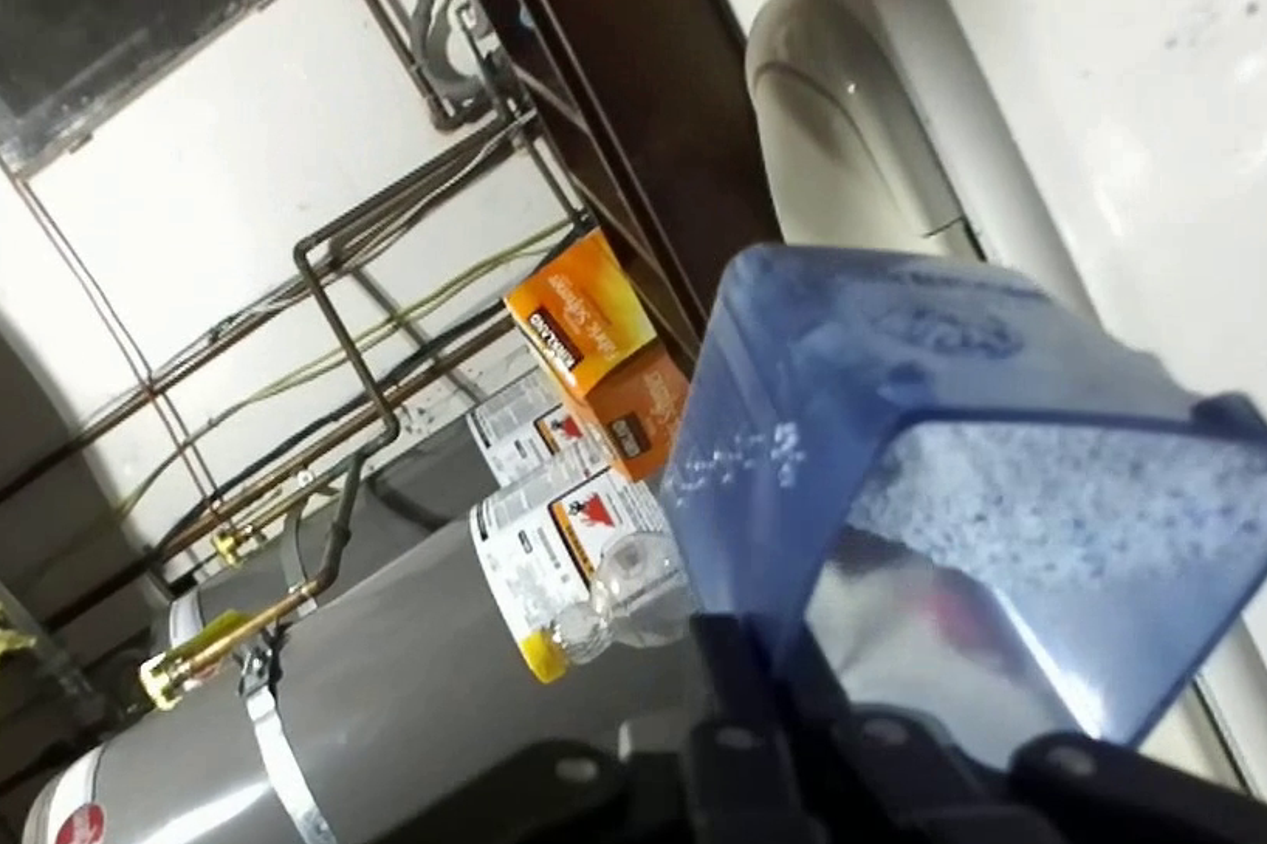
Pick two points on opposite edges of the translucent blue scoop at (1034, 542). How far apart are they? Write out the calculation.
True size ≈ 8.1 cm
Edge pixels: (701, 362), (1215, 641)
Size in the image = sqrt((1215 - 701)^2 + (641 - 362)^2) = 585 px
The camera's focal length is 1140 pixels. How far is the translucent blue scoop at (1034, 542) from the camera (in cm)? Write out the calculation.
Depth = focal length * true size / size in the image = 1140 * 8.1 / 585 = 15.8 cm
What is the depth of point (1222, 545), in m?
0.15
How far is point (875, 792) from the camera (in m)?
0.12
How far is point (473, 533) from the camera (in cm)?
128.5
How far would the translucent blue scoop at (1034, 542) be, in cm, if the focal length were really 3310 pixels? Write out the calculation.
Depth = focal length * true size / size in the image = 3310 * 8.1 / 585 = 45.8 cm
